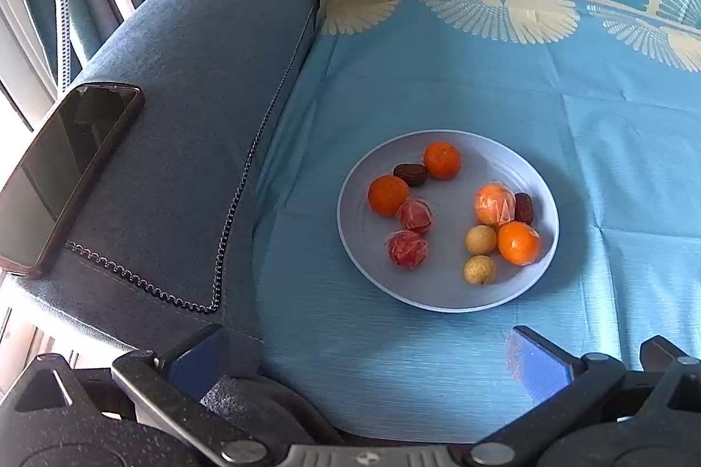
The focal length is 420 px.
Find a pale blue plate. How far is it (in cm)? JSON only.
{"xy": [546, 211], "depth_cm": 36.8}
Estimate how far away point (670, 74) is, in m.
0.51
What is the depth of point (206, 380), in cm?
11.3
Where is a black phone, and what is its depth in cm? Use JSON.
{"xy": [63, 174], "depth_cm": 22.9}
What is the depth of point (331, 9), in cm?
62.2
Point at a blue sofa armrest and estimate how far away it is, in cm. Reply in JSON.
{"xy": [202, 86], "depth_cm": 33.5}
